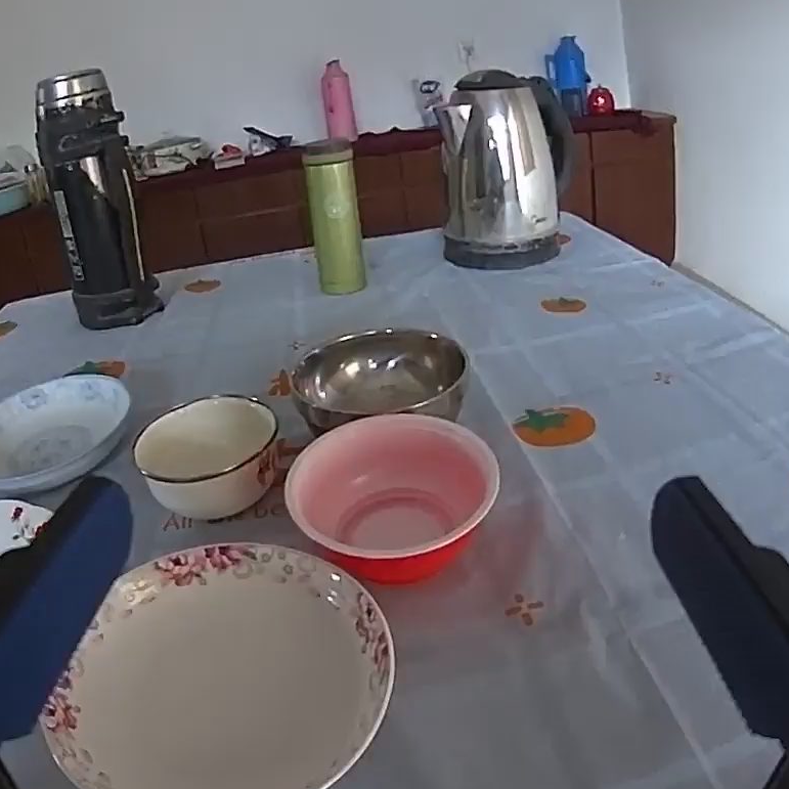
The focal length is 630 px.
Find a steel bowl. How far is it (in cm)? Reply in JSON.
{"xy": [381, 371], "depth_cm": 48.1}
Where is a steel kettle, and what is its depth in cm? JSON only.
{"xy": [506, 127], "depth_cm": 76.1}
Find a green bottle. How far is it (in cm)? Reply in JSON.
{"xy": [330, 164], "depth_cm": 72.6}
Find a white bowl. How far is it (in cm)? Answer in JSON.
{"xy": [187, 459], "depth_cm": 43.1}
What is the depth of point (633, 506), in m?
0.35
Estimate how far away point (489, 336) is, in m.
0.61
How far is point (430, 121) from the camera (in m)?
2.77
